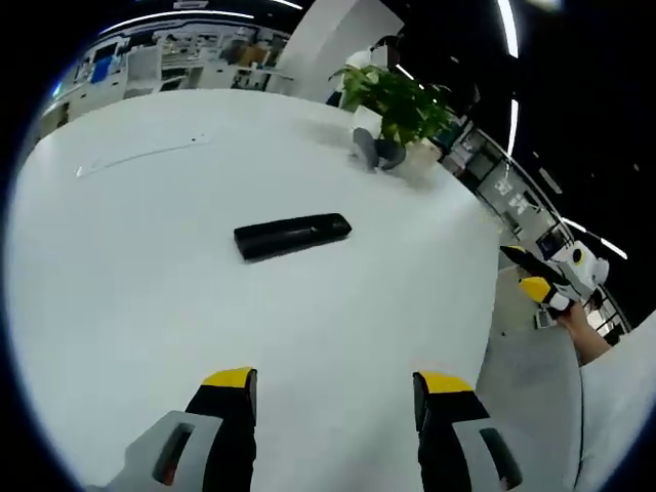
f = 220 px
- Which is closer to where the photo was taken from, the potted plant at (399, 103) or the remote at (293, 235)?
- The remote
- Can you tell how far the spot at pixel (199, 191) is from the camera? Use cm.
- ~22.4 centimetres
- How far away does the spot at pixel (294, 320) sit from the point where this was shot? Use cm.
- ~19.0 centimetres
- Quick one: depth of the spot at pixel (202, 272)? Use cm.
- ~17.3 centimetres
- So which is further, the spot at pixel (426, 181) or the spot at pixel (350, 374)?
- The spot at pixel (426, 181)
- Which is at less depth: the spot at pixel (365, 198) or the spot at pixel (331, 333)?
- The spot at pixel (331, 333)
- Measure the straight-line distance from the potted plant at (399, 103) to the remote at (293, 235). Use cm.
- ~49.9 centimetres
